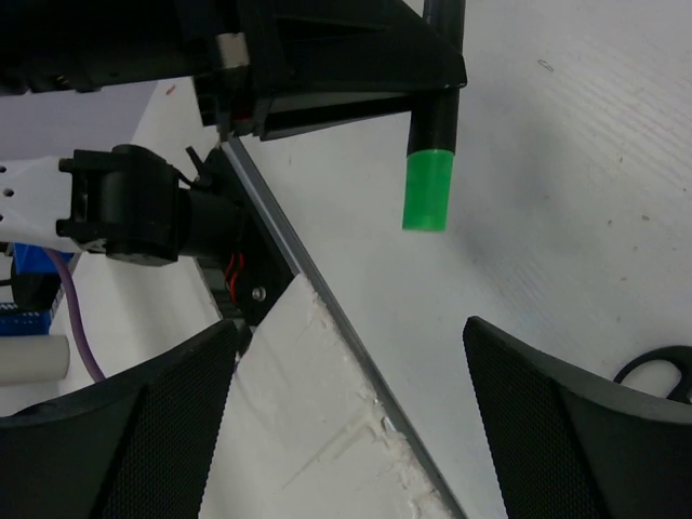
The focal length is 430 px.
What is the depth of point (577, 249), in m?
0.229
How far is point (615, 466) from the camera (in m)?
0.064
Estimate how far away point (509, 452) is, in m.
0.107
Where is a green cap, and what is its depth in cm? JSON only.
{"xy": [428, 170], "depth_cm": 17.7}
